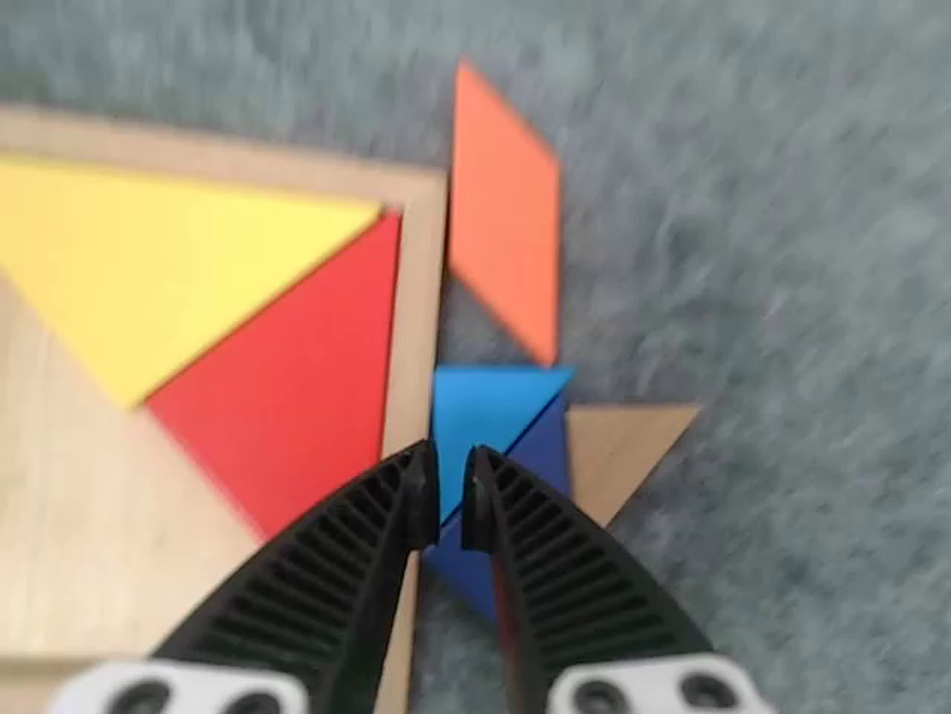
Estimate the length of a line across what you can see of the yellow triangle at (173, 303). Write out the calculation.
Physical span ≈ 4.5 cm
Edge pixels: (164, 379), (190, 178)
Apparent span = √((190 − 164)² + (379 − 178)²) = 203 px
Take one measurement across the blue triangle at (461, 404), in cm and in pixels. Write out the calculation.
Physical span ≈ 2.3 cm
Edge pixels: (434, 380), (509, 446)
Apparent span = √((509 − 434)² + (446 − 380)²) = 100 px
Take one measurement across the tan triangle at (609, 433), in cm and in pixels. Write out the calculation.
Physical span ≈ 2.4 cm
Edge pixels: (576, 406), (653, 469)
Apparent span = √((653 − 576)² + (469 − 406)²) = 99 px
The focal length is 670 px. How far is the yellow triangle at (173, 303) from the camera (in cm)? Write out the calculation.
Distance from the camera = focal length × physical span / apparent span = 670 × 4.5 / 203 = 14.9 cm
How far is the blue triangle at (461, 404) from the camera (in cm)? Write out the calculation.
Distance from the camera = focal length × physical span / apparent span = 670 × 2.3 / 100 = 15.4 cm
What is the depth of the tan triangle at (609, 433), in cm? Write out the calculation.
Distance from the camera = focal length × physical span / apparent span = 670 × 2.4 / 99 = 16.2 cm
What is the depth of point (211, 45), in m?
0.16
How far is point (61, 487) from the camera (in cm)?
14.1
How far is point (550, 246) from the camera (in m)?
0.16
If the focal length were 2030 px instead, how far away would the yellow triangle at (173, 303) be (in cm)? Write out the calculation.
Distance from the camera = focal length × physical span / apparent span = 2030 × 4.5 / 203 = 45.0 cm
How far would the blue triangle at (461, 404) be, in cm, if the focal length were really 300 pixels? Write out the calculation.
Distance from the camera = focal length × physical span / apparent span = 300 × 2.3 / 100 = 6.9 cm
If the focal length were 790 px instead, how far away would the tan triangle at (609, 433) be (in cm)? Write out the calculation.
Distance from the camera = focal length × physical span / apparent span = 790 × 2.4 / 99 = 19.2 cm
